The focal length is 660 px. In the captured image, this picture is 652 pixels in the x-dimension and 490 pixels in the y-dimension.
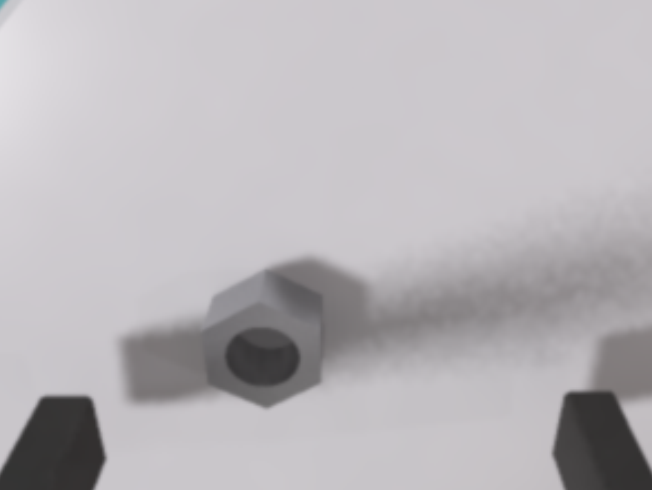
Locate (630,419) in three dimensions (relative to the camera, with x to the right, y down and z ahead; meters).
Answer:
(0.060, 0.034, 0.131)

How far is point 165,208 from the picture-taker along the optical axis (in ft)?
0.365

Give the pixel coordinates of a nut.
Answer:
[254,361]

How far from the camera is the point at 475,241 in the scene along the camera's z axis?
0.112 metres

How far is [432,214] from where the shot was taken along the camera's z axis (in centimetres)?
11.0

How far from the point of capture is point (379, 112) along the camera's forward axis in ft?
0.333

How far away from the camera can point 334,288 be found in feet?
0.387

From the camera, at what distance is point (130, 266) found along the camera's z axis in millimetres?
117

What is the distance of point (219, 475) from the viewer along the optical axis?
14.1 centimetres

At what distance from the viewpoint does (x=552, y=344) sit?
123mm

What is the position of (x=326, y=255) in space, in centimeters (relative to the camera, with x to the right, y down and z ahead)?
(0.0, 0.1, 11.5)
